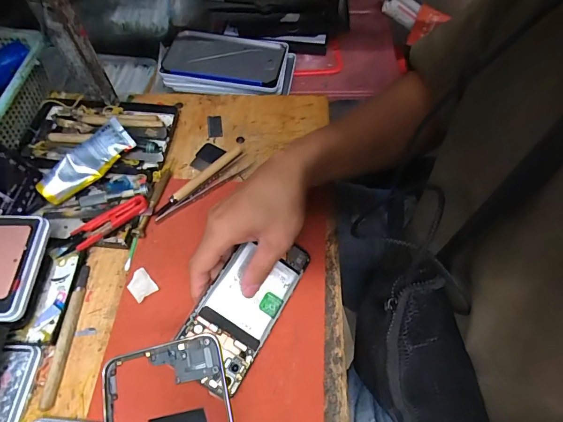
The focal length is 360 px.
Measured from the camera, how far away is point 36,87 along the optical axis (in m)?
0.46

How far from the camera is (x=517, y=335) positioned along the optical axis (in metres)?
0.28

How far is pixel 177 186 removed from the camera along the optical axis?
42.2 centimetres

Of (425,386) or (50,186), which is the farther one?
(50,186)

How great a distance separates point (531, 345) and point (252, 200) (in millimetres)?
237

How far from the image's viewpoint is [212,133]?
1.543 feet

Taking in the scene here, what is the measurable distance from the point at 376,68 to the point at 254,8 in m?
0.21

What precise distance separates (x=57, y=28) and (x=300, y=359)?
423 millimetres

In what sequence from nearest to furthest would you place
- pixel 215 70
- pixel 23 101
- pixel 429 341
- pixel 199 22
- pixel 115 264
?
pixel 429 341 → pixel 115 264 → pixel 23 101 → pixel 215 70 → pixel 199 22

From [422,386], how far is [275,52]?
1.570 ft

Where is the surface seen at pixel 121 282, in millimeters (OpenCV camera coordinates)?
(-166, 74, 372)

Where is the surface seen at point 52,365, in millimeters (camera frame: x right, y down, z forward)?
(-205, 139, 322)

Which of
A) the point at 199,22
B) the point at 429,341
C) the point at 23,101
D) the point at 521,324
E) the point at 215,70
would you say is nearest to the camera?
the point at 521,324

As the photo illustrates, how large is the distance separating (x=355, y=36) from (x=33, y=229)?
1.726ft

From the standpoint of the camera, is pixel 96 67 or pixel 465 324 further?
pixel 96 67

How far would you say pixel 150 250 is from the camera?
0.38m

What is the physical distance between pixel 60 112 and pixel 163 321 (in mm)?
323

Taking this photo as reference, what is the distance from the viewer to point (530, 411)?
0.28m

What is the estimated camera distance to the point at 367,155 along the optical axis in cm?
35.7

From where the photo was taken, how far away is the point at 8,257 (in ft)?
1.09

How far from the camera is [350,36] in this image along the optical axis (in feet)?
1.90

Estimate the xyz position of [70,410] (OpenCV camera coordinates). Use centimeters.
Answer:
(-18.5, 17.4, 31.4)

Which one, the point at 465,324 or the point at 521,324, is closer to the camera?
the point at 521,324
